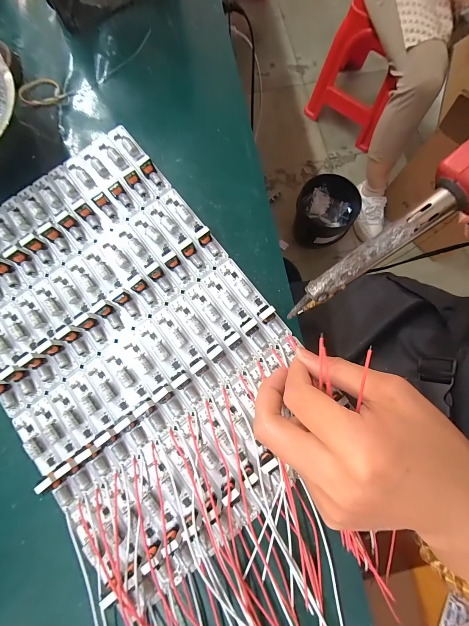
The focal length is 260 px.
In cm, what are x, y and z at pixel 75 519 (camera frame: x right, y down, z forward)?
(-10.5, 13.7, 17.3)

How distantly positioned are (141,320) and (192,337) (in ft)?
0.132

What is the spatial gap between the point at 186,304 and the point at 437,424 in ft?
0.531

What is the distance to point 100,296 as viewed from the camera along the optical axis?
19.8 cm

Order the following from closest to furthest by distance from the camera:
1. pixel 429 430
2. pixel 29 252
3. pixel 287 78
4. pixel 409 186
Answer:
pixel 429 430 → pixel 29 252 → pixel 409 186 → pixel 287 78

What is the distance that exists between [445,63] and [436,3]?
0.122 meters

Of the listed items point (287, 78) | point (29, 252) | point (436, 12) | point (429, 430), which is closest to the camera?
point (429, 430)

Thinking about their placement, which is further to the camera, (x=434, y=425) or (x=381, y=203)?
(x=381, y=203)

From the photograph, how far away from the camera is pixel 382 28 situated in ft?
2.246

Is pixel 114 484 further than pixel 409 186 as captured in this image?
No

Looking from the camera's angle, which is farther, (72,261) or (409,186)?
(409,186)

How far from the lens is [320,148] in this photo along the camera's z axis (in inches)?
44.57

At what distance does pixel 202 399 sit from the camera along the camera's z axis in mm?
185

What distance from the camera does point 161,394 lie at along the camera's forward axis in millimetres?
173

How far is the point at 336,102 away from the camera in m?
1.012

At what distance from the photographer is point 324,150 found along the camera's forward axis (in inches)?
44.38

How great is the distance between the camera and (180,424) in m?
0.183

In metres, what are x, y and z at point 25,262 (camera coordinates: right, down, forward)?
(-0.161, -0.039, 0.201)

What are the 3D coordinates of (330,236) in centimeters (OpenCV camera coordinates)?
(32.2, -25.5, 87.6)

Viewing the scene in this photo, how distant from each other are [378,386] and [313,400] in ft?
0.121

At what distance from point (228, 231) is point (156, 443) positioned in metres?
0.165

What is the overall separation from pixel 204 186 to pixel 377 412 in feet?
0.663

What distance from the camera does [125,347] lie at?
0.626 feet
